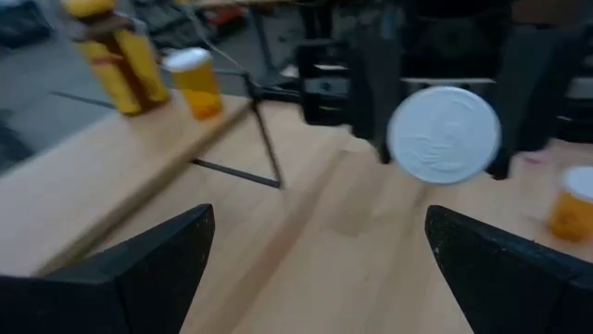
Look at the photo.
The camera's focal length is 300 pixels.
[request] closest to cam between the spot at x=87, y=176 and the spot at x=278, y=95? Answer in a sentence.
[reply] Comparing the spot at x=87, y=176 with the spot at x=278, y=95, the nearer to the camera is the spot at x=87, y=176.
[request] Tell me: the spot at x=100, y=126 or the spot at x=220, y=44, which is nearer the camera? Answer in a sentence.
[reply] Between the spot at x=220, y=44 and the spot at x=100, y=126, the nearer to the camera turns out to be the spot at x=100, y=126.
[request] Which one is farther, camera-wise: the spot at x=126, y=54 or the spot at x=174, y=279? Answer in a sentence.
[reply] Of the spot at x=126, y=54 and the spot at x=174, y=279, the more distant from the viewpoint is the spot at x=126, y=54.
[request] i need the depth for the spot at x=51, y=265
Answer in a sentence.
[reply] The spot at x=51, y=265 has a depth from the camera of 8.8 inches.
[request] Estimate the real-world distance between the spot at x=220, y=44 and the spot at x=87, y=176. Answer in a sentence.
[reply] The spot at x=87, y=176 lies at a distance from the spot at x=220, y=44 of about 160.9 inches.
